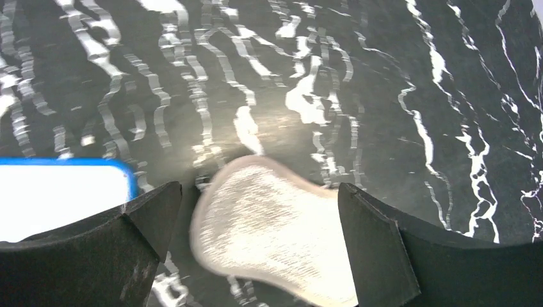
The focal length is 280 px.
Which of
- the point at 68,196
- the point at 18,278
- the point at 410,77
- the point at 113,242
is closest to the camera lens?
the point at 18,278

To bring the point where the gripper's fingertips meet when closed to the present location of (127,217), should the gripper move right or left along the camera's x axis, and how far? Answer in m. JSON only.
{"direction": "left", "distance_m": 0.041}

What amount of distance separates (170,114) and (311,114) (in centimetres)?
11.4

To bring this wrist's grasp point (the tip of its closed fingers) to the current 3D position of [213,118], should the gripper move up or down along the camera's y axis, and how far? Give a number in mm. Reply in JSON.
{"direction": "up", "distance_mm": 48}

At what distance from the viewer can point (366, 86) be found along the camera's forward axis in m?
0.237

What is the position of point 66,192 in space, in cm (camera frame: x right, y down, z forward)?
(-15.6, 2.7, 20.8)

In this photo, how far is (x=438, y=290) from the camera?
6.2 centimetres

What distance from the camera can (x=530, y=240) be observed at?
0.254 m

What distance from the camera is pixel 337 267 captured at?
23.1 cm

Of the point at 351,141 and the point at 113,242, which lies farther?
the point at 351,141

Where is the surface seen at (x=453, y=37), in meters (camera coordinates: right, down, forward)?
(0.162, -0.107, 0.246)

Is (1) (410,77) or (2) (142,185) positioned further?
(1) (410,77)

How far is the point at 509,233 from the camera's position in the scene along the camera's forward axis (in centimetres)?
25.2

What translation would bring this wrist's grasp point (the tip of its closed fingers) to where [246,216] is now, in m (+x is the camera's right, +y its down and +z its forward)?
(-0.012, 0.029, 0.064)

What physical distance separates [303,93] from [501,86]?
18.6cm

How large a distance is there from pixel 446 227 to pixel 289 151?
157 mm

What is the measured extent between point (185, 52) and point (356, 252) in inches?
7.56

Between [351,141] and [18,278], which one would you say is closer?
[18,278]

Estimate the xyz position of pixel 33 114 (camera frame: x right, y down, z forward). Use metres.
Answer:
(-0.180, -0.031, 0.207)

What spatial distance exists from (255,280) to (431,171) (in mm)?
178

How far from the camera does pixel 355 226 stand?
119mm

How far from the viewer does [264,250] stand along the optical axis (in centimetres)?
21.8

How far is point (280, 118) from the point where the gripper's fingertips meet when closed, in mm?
94

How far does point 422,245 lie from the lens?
68 millimetres

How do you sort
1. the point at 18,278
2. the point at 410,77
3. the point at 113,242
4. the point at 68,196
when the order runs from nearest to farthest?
the point at 18,278 → the point at 113,242 → the point at 68,196 → the point at 410,77

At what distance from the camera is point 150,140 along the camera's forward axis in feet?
0.711
